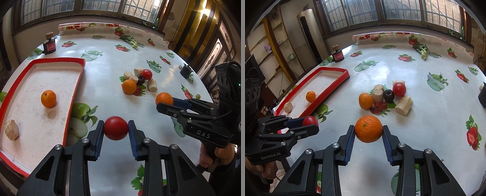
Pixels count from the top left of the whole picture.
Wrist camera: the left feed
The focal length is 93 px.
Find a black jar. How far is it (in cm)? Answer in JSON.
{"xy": [49, 45], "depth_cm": 25.8}
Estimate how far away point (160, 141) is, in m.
0.170
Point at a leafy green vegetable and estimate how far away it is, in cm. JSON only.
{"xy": [131, 40], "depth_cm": 47.1}
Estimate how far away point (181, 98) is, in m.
0.276
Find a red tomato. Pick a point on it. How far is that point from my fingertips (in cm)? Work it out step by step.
Where the fingertips would meet: at (115, 123), depth ~ 13.1 cm
Red tomato: at (115, 128), depth ~ 10.5 cm
Forward = object depth - fingertip depth = 10.5 - 13.1 = -2.6 cm
Right of the fingertips ~ 0.0 cm
Down from the fingertips ~ -0.1 cm
Total distance = sqrt(forward**2 + right**2 + down**2) = sqrt((-2.6)**2 + 0.0**2 + (-0.1)**2) = 2.6 cm
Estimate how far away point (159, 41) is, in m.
0.616
